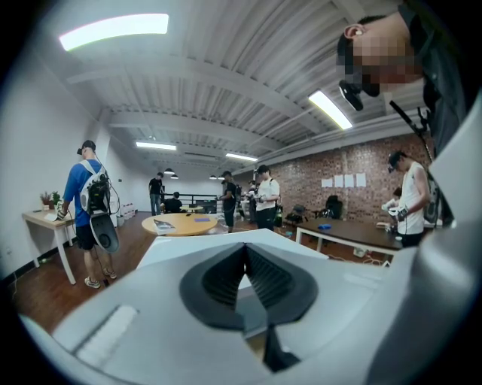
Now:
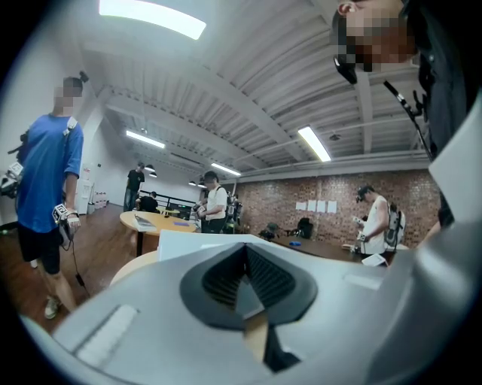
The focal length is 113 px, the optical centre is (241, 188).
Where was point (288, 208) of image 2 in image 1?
[314, 187]
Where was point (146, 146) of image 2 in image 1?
[160, 151]
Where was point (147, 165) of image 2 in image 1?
[166, 169]
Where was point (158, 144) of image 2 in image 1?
[171, 147]
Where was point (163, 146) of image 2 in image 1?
[176, 148]
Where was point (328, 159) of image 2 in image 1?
[349, 125]
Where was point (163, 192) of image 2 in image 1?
[186, 192]
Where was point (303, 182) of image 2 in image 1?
[325, 156]
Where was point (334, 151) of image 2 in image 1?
[354, 116]
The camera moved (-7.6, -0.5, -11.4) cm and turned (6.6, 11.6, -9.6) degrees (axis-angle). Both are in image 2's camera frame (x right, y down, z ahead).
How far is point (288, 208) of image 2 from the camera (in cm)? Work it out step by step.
Match in image 1: (314, 187)
Lens distortion: too large to triangulate
Depth by eye ≈ 333.0 cm
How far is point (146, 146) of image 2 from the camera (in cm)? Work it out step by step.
Match in image 1: (160, 151)
Lens distortion: too large to triangulate
Depth by eye ≈ 368.1 cm
